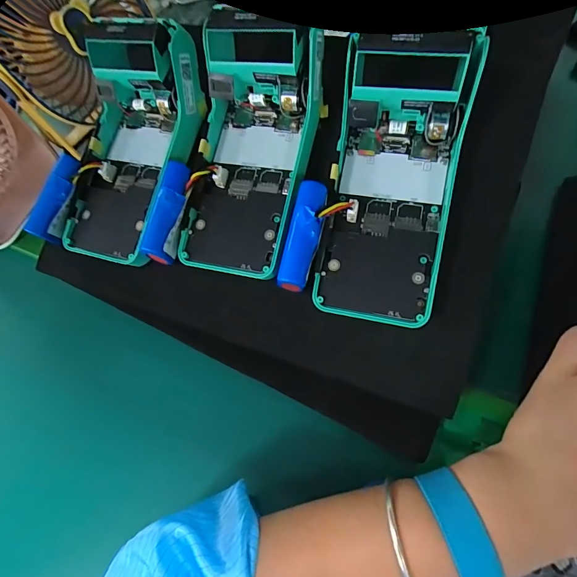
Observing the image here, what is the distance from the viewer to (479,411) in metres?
0.25

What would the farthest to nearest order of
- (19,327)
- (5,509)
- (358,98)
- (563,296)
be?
1. (5,509)
2. (19,327)
3. (563,296)
4. (358,98)

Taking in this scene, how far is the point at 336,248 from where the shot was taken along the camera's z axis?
240 mm

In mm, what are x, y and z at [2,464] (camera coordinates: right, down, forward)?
(-539, 332, 692)

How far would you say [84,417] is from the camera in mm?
742

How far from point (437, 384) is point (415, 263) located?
0.08 meters

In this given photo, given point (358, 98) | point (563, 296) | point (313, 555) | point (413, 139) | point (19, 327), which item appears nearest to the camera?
point (313, 555)

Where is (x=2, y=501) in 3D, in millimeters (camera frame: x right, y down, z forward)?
(-549, 409, 704)

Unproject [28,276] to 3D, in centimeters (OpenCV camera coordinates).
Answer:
(-32.5, -1.5, 45.8)

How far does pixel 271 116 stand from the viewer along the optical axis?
10.77 inches

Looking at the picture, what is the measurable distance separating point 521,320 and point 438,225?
110mm

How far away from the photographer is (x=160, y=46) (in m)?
0.25

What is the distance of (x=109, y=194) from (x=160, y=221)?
0.07m

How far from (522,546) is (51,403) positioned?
0.73 m

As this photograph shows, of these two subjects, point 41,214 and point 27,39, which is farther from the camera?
point 27,39

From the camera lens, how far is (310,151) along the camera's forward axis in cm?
26.5

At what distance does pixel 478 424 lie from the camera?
0.25m

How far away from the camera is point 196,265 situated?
10.23 inches

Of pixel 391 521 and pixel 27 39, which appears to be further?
pixel 27 39

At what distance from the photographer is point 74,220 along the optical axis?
0.29 m

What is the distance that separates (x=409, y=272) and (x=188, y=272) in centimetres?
15.0

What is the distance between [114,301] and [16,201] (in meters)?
0.22

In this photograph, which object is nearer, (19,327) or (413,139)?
(413,139)
